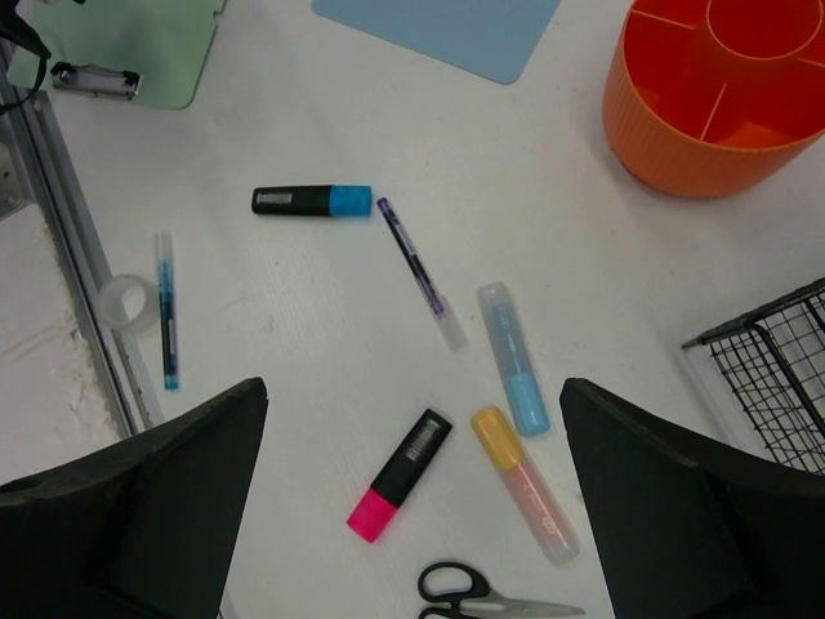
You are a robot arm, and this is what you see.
Q: Does nudging the blue-and-black highlighter at (311,200) toward the left edge of the picture mean closing in on the yellow highlighter at (522,501) sideways?
1. yes 2. no
A: 2. no
Q: Taking the top-left corner as the origin, which would have the maximum y pixel coordinate, the blue-and-black highlighter at (311,200) or the pink highlighter at (398,473)?
1. the blue-and-black highlighter 2. the pink highlighter
A: 2. the pink highlighter
Q: From the camera's view, does putting your hand on the right side of the blue-and-black highlighter at (311,200) and pushing move the blue-and-black highlighter at (311,200) toward the light blue highlighter at (513,357)?
1. no 2. yes
A: 1. no
